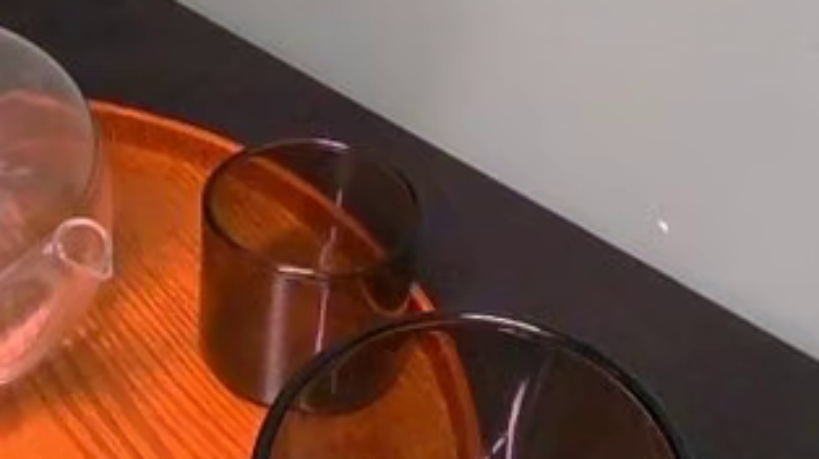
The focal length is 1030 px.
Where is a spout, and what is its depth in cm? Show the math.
Location: (29, 306)
Edges: (4, 272), (66, 335)
Apparent size = √((66 − 4)² + (335 − 272)²) = 88 px
True size ≈ 2.4 cm
Distance = focal length × true size / apparent size = 1030 × 2.4 / 88 = 28.1 cm
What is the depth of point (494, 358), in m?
0.187
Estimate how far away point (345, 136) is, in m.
0.460
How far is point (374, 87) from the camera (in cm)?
48.6
